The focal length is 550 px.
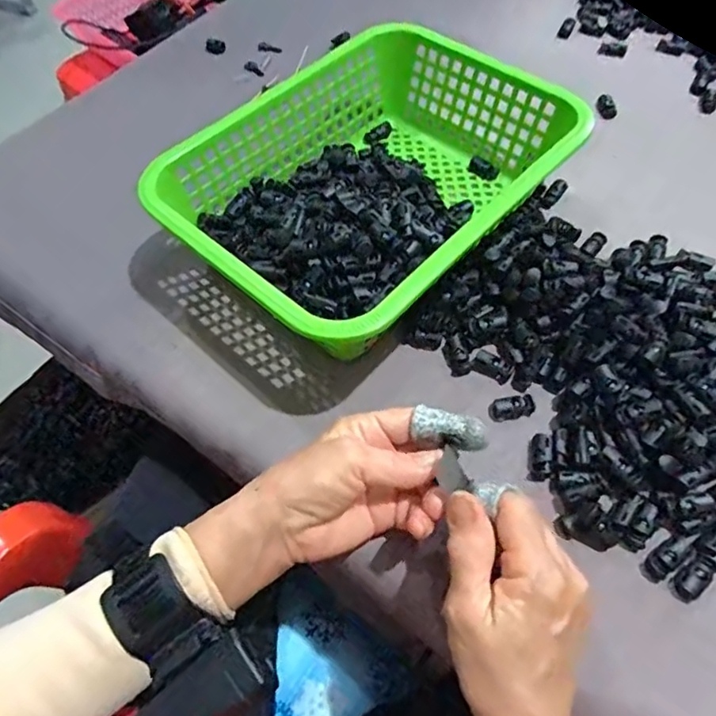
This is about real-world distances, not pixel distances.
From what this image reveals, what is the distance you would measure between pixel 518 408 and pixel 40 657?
11.79 inches

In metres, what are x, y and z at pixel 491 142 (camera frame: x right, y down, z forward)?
(0.118, -0.191, 0.487)

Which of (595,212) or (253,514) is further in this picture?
(595,212)

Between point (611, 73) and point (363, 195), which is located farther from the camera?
point (611, 73)

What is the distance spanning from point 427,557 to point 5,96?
1.801m

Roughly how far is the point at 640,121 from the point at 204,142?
1.346 ft

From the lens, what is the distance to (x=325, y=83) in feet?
1.529

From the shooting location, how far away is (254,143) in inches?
17.43

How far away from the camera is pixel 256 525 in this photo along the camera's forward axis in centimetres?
28.8

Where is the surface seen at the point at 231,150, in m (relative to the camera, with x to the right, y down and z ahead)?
(-0.099, -0.162, 0.431)

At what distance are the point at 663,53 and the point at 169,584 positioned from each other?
0.679 metres

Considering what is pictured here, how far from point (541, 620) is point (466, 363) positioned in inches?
7.05

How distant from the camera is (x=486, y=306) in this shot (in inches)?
15.95

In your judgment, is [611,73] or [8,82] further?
[8,82]

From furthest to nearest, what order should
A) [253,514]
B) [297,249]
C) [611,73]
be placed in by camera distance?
[611,73]
[297,249]
[253,514]

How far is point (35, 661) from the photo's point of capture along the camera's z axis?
0.255m

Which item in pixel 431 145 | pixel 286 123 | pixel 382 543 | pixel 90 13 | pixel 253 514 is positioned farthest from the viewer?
pixel 90 13

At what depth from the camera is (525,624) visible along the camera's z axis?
252mm

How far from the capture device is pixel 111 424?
29.14 inches

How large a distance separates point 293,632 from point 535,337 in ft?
0.976

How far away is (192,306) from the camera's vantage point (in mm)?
432

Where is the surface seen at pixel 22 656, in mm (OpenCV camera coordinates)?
(-156, 138, 255)

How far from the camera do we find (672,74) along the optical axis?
56.7 cm
